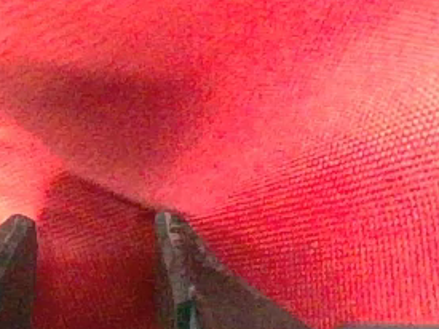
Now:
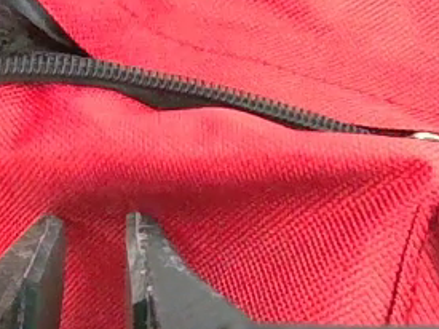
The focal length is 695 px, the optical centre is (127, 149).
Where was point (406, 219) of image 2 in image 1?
moved
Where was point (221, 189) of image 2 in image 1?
moved
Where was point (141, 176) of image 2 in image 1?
moved
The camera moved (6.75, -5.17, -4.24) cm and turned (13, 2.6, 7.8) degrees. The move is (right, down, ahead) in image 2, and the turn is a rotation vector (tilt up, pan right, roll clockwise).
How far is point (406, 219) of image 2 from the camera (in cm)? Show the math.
In image 1: it moved, so can't triangulate
Depth by eye ≈ 11.5 cm
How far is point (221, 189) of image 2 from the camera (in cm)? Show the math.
In image 1: it moved, so can't triangulate
Depth by eye ≈ 12.9 cm
